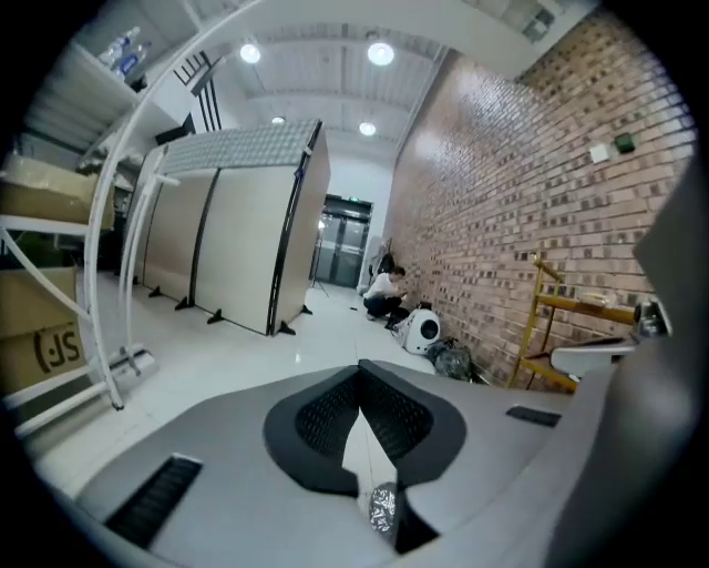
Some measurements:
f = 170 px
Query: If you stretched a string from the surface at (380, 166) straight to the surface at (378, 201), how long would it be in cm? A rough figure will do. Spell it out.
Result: one hundred thirty-seven centimetres
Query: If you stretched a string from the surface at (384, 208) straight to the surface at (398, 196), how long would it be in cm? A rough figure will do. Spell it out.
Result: one hundred twenty-three centimetres
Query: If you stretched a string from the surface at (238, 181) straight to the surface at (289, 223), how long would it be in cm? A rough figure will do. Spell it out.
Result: sixty-six centimetres
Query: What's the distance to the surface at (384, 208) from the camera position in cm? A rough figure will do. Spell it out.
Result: five hundred fifty-three centimetres
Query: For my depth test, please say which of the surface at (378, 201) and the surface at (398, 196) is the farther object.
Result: the surface at (378, 201)
